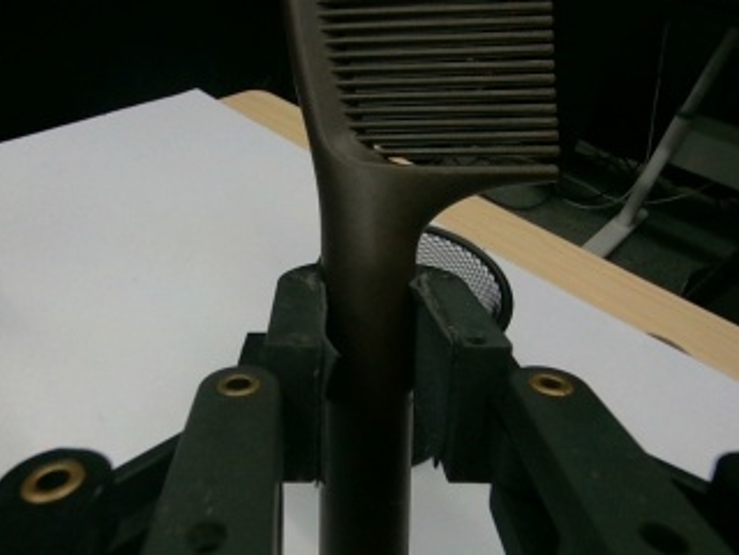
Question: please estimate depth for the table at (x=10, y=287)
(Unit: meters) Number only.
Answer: 0.324

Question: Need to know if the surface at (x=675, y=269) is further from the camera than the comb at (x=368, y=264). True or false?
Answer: true

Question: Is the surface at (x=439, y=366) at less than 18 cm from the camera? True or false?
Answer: true

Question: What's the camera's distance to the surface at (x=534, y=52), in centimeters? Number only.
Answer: 9.4

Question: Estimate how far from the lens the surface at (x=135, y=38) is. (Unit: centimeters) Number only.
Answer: 118.0

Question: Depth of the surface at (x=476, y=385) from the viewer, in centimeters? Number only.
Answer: 7.5

